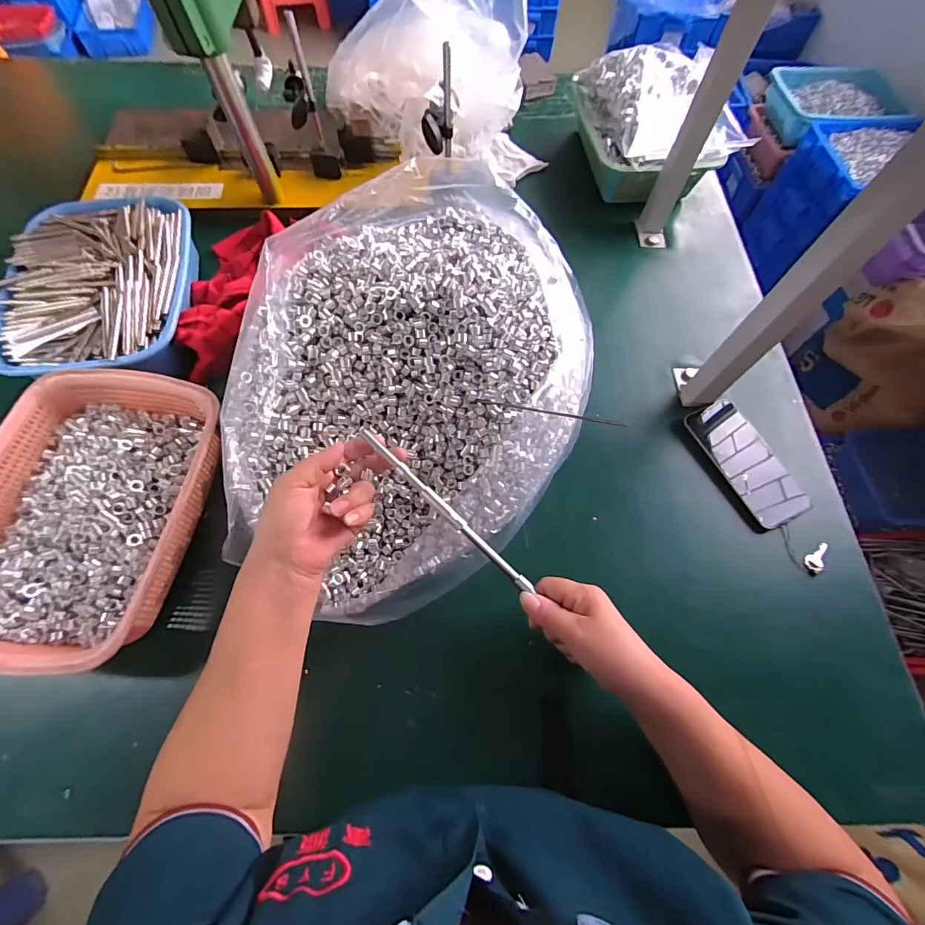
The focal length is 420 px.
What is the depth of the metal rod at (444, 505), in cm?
38.5
